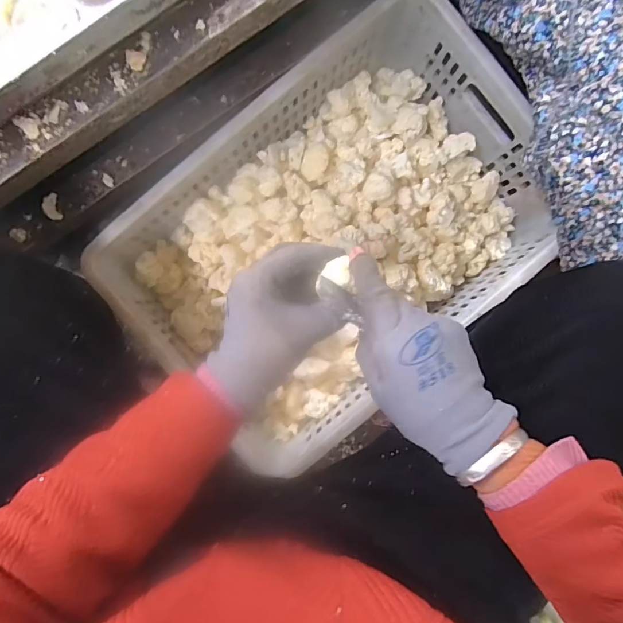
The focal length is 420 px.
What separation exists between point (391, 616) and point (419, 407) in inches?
5.24

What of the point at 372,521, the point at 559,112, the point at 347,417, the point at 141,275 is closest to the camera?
the point at 372,521

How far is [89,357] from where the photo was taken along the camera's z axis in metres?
0.384

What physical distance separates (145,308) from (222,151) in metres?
0.212

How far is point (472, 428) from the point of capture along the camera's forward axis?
277 mm

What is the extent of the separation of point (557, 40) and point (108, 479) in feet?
1.670

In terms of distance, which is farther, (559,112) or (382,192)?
(382,192)

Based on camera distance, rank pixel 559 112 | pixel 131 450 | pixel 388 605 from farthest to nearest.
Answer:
1. pixel 559 112
2. pixel 131 450
3. pixel 388 605

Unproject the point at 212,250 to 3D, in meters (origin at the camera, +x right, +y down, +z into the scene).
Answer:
(-0.128, -0.079, 0.548)

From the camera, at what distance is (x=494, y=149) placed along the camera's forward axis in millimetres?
563

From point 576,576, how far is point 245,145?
51.7 cm

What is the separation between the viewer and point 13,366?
34.1 cm

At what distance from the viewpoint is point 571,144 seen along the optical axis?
388 millimetres

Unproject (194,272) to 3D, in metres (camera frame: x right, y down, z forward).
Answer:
(-0.154, -0.052, 0.555)

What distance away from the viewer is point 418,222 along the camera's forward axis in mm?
583

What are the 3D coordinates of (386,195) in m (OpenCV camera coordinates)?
(0.094, -0.146, 0.532)

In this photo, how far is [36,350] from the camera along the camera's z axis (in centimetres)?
35.4

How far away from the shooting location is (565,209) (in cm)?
40.5

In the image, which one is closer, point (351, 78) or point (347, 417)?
point (347, 417)

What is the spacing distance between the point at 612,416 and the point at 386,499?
7.19 inches

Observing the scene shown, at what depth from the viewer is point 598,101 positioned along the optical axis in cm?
37.7

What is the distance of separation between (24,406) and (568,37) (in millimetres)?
560
